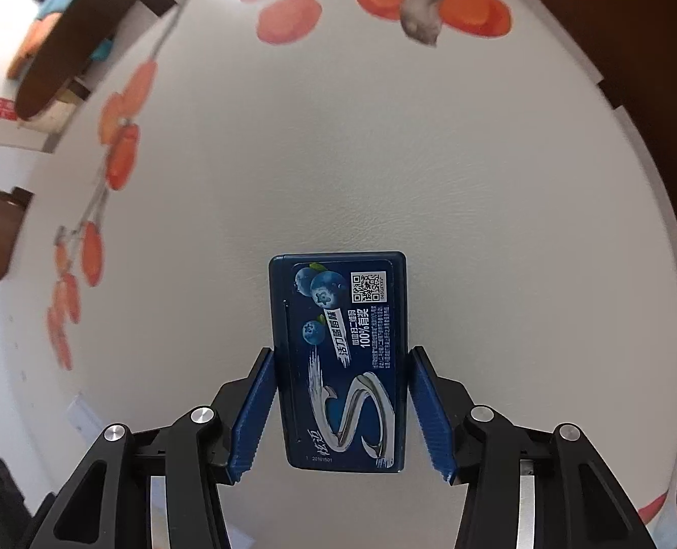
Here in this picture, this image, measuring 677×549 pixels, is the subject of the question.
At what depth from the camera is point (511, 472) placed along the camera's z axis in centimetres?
5.2

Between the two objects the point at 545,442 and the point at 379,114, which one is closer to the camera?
the point at 545,442

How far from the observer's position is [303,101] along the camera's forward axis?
0.174m

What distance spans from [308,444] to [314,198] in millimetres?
128

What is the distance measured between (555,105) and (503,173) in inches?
2.34

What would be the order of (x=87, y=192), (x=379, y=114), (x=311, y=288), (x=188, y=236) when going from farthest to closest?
(x=87, y=192)
(x=188, y=236)
(x=379, y=114)
(x=311, y=288)

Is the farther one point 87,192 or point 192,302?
point 87,192

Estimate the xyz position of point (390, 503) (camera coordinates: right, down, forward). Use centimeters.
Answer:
(3.1, 13.6, 14.7)

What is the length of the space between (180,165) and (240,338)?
0.139 meters

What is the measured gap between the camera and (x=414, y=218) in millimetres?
157

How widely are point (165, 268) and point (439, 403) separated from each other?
0.705 ft

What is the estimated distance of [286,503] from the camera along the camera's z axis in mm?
170

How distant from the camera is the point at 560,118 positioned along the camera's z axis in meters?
0.126

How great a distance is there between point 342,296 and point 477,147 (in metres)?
0.108

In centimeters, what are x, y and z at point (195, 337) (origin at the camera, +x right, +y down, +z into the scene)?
(-10.4, 4.5, 20.8)

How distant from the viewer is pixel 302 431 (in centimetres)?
11.8

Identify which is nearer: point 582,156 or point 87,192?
point 582,156

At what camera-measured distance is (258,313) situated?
0.189 m

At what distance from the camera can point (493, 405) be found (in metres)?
0.146

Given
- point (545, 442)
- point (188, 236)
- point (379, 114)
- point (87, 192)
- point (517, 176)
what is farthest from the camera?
point (87, 192)

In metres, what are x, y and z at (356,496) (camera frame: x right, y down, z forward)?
(0.010, 0.134, 0.154)

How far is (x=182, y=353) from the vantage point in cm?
21.4

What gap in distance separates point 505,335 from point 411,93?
14.3 centimetres
